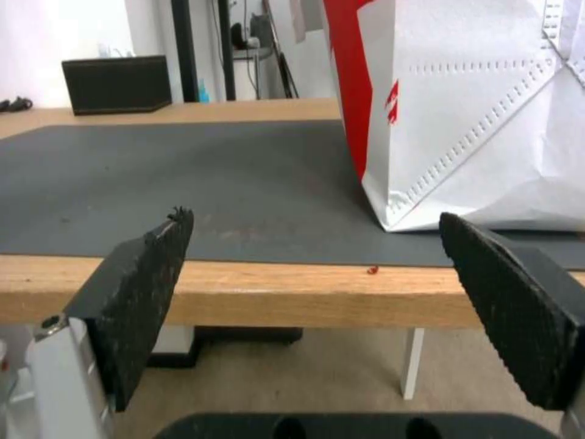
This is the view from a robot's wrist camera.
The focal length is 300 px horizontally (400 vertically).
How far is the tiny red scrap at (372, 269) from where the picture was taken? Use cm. approx. 22.5 cm
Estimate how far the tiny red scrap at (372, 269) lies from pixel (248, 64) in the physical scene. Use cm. approx. 181.7 cm
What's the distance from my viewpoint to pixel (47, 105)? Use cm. approx. 85.5 cm
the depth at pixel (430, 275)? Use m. approx. 0.218 m
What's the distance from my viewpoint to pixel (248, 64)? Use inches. approx. 72.6 in
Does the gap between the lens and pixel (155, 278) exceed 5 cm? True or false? true
